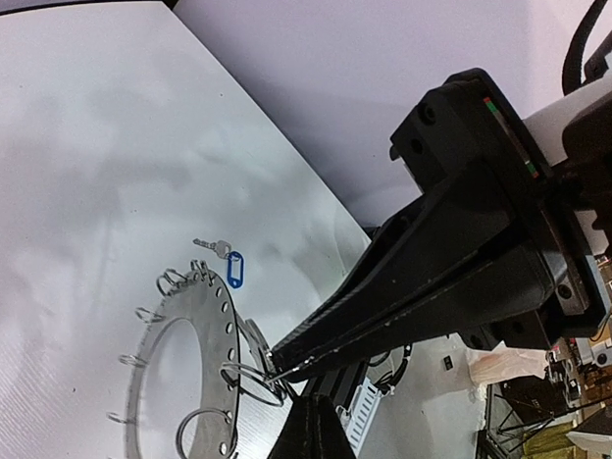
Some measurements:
How far is the spot at [508, 359] beyond the spot at [419, 154] as seen from the camera (millimeters)? Answer in a sentence. Measured from the camera, the spot at [508, 359] sits behind the spot at [419, 154] by 520 millimeters.
How far is the spot at [75, 364] beyond the spot at [567, 331] as seen from the camera (millimeters)? Answer in a sentence. Measured from the camera, the spot at [75, 364] sits behind the spot at [567, 331] by 142 millimeters.
How far is the spot at [479, 406] beyond the spot at [120, 355] as seen from the camera (millimeters)? Answer in a sentence. Measured from the camera, the spot at [479, 406] sits behind the spot at [120, 355] by 409 millimeters.
What is the depth value of the spot at [99, 248] (millimeters)? Answer in a sentence. Measured from the camera, the spot at [99, 248] is 300 millimeters away.
Now find how far the spot at [120, 355] is from the spot at [479, 406]. Answer in millimeters. Answer in a sentence. Taking depth into account, the spot at [479, 406] and the spot at [120, 355] are 793 millimeters apart.
Work out how far the spot at [508, 359] is from the spot at [99, 248]. Answer in millimeters. Answer in a sentence. The distance of the spot at [508, 359] from the spot at [99, 248] is about 806 millimeters.
If I drew a straight line from the spot at [567, 331] to the spot at [419, 154], how long would it be (millimeters)? Answer in a sentence. As the crow flies, the spot at [567, 331] to the spot at [419, 154] is 86 millimeters.
